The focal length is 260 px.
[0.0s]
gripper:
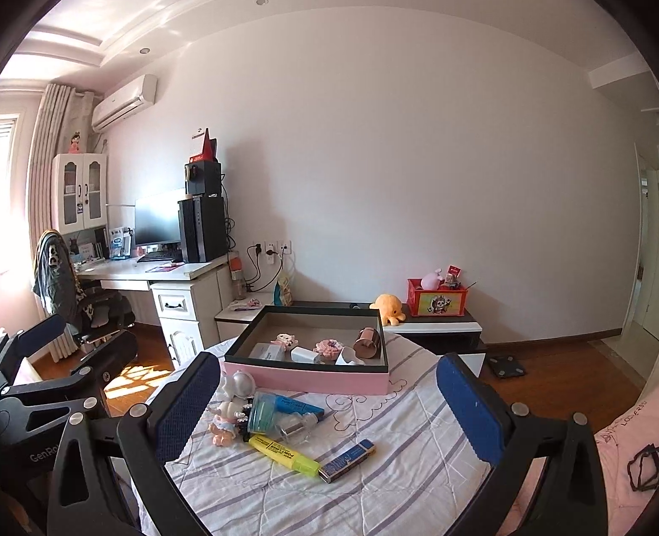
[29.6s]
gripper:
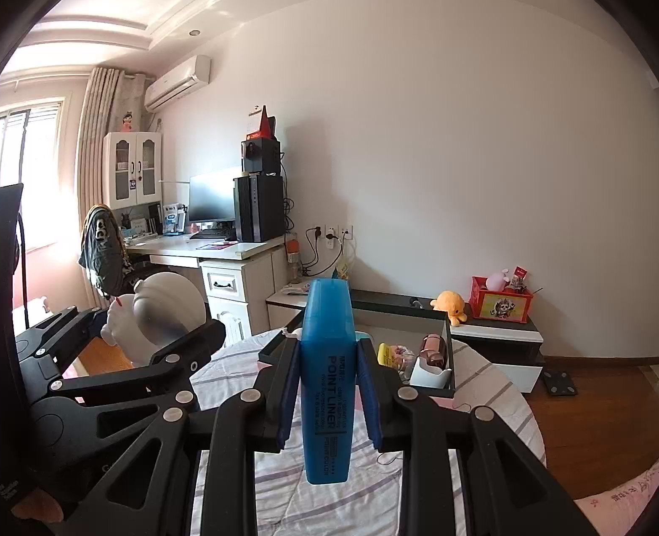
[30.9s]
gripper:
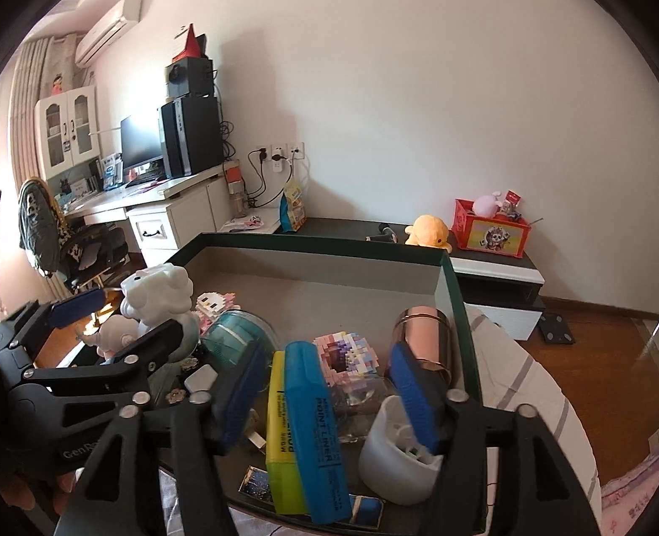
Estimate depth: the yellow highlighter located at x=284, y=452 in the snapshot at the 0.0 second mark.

~26.1 centimetres.

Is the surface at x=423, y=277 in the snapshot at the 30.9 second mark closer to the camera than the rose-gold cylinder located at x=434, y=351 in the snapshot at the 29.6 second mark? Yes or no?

Yes.

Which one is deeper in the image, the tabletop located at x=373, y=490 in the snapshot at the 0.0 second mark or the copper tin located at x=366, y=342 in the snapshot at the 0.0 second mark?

The copper tin.

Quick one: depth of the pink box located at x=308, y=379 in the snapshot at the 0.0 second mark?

~39.4 centimetres.

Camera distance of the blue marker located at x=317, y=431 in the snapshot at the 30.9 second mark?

~10.6 centimetres.

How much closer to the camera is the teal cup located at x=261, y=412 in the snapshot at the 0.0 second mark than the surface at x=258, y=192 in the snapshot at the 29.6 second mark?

99.8 centimetres.

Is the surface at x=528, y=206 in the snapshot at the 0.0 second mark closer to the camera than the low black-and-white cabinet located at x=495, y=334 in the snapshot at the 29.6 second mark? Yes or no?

No.

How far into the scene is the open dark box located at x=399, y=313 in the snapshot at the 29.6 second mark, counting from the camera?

~50.9 centimetres.

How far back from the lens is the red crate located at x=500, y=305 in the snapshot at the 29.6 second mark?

~111.1 centimetres.

